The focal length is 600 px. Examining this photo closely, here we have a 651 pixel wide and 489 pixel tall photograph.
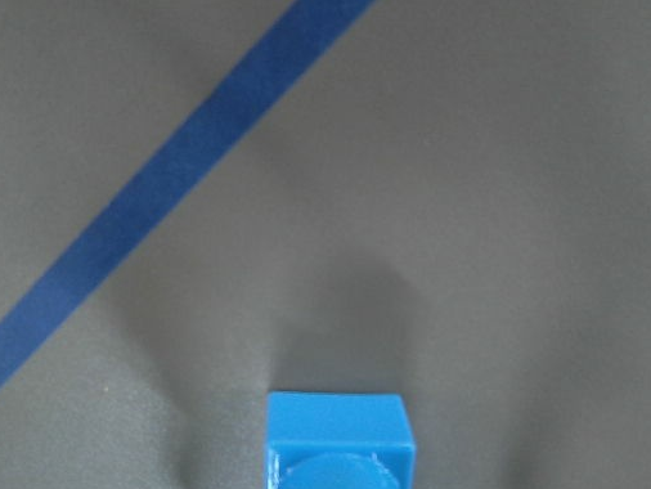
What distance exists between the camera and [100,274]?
0.127m

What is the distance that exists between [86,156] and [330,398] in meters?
0.075

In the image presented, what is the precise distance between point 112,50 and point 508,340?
0.103m

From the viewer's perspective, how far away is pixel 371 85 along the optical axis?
0.380 feet

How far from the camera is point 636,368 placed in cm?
14.2

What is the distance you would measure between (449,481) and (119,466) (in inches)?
3.32

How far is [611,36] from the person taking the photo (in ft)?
0.377

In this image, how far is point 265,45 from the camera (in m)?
0.112

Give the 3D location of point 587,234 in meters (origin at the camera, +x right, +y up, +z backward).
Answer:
(0.055, 0.002, -0.129)

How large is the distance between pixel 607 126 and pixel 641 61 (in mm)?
13

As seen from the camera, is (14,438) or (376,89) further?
(14,438)

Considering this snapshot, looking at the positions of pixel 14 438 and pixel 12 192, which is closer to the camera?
pixel 12 192

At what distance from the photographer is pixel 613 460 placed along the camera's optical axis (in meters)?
0.152

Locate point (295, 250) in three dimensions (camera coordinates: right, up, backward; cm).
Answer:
(-0.6, -0.1, -12.7)

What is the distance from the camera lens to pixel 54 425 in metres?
0.141

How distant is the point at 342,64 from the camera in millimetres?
114

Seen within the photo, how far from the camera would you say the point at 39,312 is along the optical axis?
0.426 ft

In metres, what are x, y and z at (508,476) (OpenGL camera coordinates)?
(0.047, -0.059, -0.153)

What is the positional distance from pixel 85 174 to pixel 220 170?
0.089ft

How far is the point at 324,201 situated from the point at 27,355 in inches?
3.05

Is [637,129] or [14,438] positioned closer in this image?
[637,129]
